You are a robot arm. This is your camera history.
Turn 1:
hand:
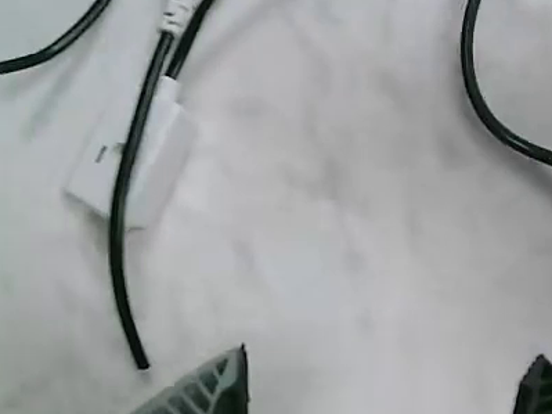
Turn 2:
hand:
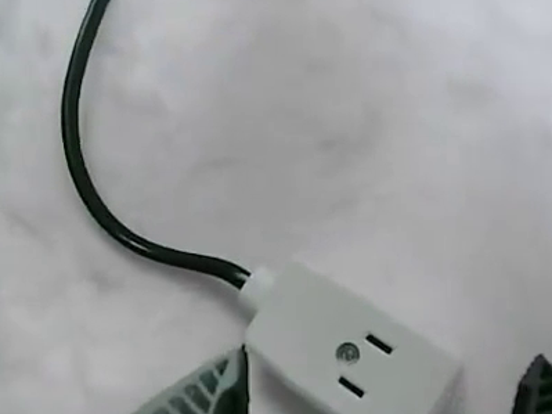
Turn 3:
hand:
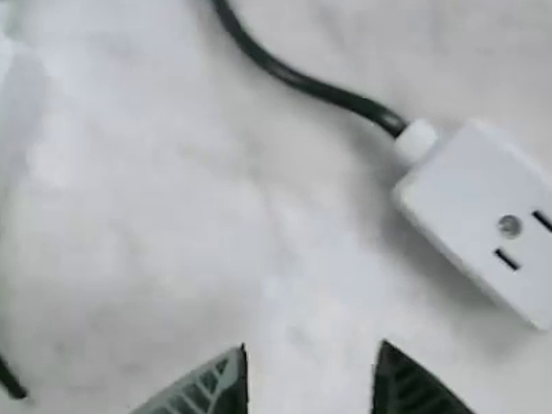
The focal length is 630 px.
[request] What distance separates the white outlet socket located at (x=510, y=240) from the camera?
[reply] ~155 mm
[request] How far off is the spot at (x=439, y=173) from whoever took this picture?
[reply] ~153 mm
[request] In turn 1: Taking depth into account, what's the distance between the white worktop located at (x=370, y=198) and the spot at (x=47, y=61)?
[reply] ~126 mm
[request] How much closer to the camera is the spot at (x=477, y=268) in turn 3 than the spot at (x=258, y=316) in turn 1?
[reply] 54 mm
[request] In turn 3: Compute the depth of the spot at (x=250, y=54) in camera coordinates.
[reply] ~147 mm
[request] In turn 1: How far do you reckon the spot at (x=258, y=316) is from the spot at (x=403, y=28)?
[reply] ~104 mm
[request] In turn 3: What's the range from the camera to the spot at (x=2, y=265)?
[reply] ~165 mm
